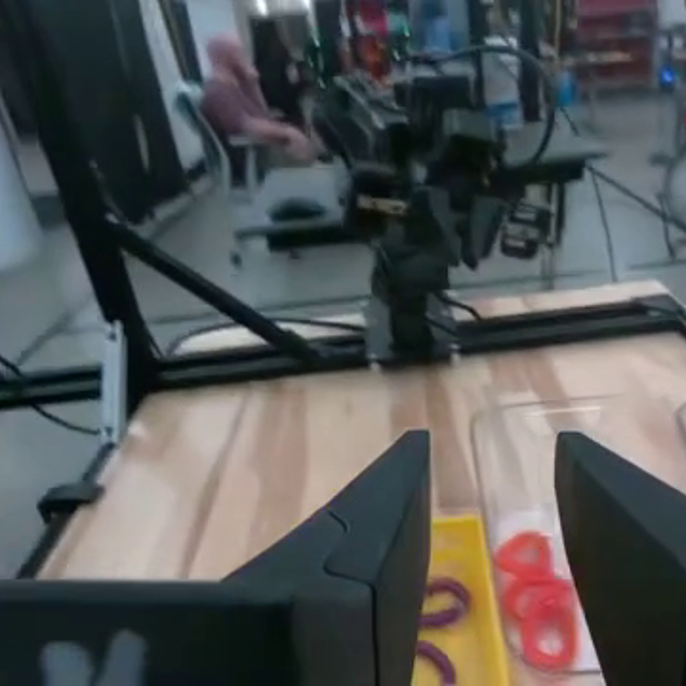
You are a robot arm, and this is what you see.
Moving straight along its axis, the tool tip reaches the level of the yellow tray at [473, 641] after 24.9cm.
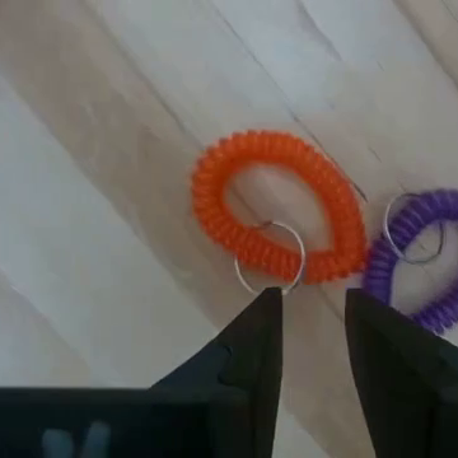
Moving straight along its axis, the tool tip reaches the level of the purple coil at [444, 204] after 3.2cm.
